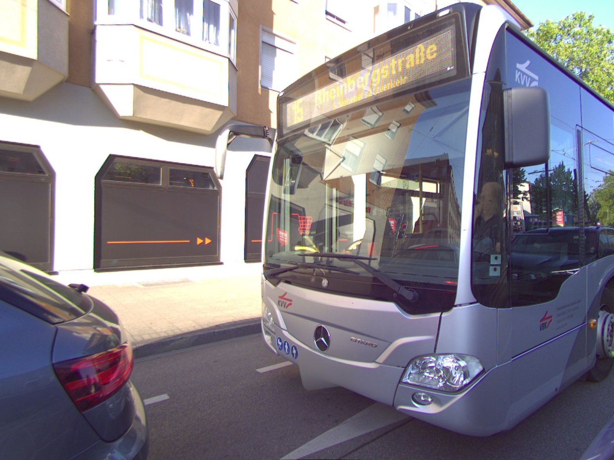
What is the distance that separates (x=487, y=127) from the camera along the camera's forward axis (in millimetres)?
2659

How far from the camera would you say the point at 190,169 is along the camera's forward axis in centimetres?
960

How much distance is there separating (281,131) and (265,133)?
18cm

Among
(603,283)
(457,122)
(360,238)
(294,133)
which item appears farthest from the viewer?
(603,283)

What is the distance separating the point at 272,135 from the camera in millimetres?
4119

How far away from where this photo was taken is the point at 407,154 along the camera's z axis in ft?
9.25

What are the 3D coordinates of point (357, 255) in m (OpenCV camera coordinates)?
(0.43, 0.20, 3.21)

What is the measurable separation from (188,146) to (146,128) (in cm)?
102

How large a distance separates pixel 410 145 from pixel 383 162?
0.85 feet

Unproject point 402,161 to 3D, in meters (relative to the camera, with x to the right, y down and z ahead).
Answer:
(0.72, -0.50, 2.85)

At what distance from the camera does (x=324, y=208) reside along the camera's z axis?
4.72 meters

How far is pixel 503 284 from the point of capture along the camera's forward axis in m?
6.78

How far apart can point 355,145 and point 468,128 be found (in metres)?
1.16

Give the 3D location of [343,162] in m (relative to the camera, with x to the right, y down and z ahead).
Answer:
(0.32, -0.57, 3.35)

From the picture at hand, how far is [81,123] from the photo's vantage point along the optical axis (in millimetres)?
8021

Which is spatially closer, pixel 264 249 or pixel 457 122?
pixel 457 122

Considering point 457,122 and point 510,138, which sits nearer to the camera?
point 510,138

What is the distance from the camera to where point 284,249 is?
163 inches

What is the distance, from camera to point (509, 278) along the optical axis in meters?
6.72

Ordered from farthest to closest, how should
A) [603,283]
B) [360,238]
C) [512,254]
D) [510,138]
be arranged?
[603,283] > [360,238] > [512,254] > [510,138]

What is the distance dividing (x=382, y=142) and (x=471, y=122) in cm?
88

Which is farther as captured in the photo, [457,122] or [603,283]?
[603,283]

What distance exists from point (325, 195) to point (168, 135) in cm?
589
